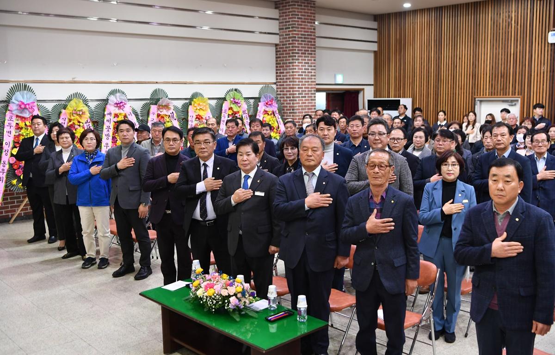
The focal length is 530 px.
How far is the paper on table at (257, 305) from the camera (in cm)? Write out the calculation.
Endpoints: (248, 307), (267, 300)
Actual span ≈ 15.4 cm
Span in the image = √((267 - 248)² + (307 - 300)²) = 20 px
Depth = focal length · actual span / span in the image = 530 · 15.4 / 20 = 408.1 cm
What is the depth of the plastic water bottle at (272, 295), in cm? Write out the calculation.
Endpoints: (271, 284), (273, 310)
Actual span ≈ 18.9 cm
Span in the image = √((273 - 271)² + (310 - 284)²) = 26 px
Depth = focal length · actual span / span in the image = 530 · 18.9 / 26 = 385.3 cm
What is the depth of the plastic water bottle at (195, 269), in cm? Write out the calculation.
Endpoints: (197, 259), (196, 279)
Actual span ≈ 15.9 cm
Span in the image = √((197 - 196)² + (279 - 259)²) = 20 px
Depth = focal length · actual span / span in the image = 530 · 15.9 / 20 = 421.4 cm
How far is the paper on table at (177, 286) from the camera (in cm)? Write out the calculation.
Endpoints: (161, 287), (190, 282)
Actual span ≈ 25.1 cm
Span in the image = √((190 - 161)² + (287 - 282)²) = 29 px
Depth = focal length · actual span / span in the image = 530 · 25.1 / 29 = 458.7 cm
